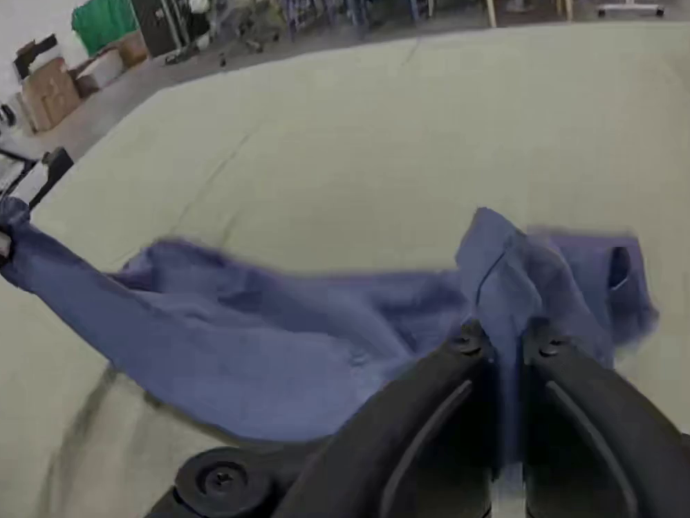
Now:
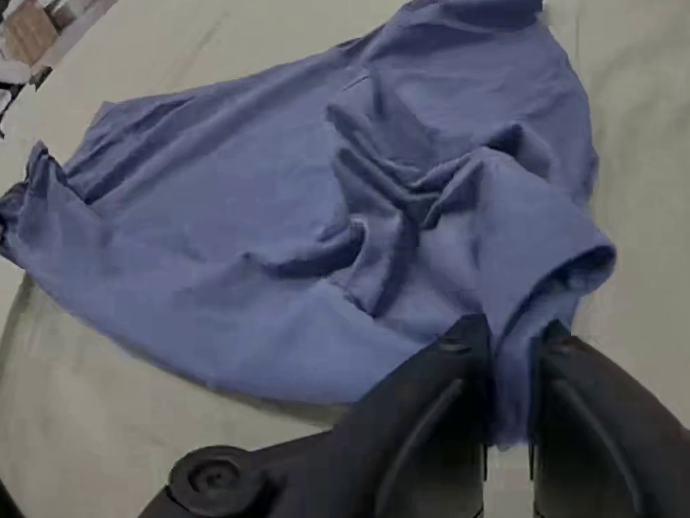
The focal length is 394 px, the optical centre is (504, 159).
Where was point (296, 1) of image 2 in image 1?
[316, 229]
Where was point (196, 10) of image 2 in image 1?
[200, 188]
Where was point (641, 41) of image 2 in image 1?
out of view
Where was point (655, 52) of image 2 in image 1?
out of view
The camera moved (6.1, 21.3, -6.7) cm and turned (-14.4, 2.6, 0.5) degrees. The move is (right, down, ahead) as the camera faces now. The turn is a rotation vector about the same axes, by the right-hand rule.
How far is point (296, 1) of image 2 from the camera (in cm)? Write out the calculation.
Match in image 1: (316, 229)
Lens distortion: too large to triangulate
Depth by eye ≈ 50.8 cm
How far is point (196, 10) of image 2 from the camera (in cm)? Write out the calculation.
Match in image 1: (200, 188)
Lens distortion: too large to triangulate
Depth by eye ≈ 58.2 cm
